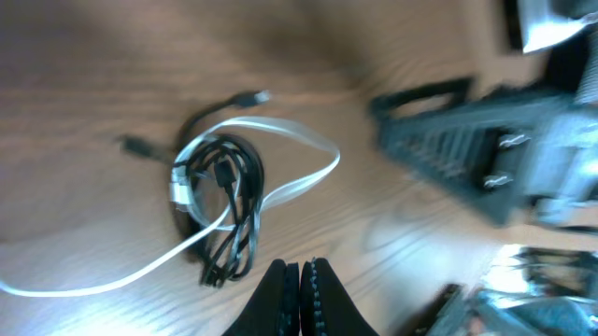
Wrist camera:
Query: Distance of point column 389, row 174 from camera < 1 m?
a) No
b) Yes
Result: b) Yes
Query: Let me know the depth of point column 261, row 230.
a) 0.340 m
b) 0.194 m
Result: a) 0.340 m
Query: Please report how much more distance separates the camera from point column 237, row 165 than from point column 132, row 193.
a) 0.052 m
b) 0.214 m
c) 0.106 m
d) 0.026 m
Result: a) 0.052 m
Query: Camera-to-point column 11, row 104 range?
a) 0.218 m
b) 0.413 m
Result: a) 0.218 m
Query: Given 0.4 m, is point column 94, row 295 nearer the camera than that?
a) No
b) Yes
Result: b) Yes
Query: how far away is point column 277, row 21 from the camera in this shot
a) 0.380 m
b) 1.432 m
c) 2.779 m
d) 0.738 m
Result: a) 0.380 m
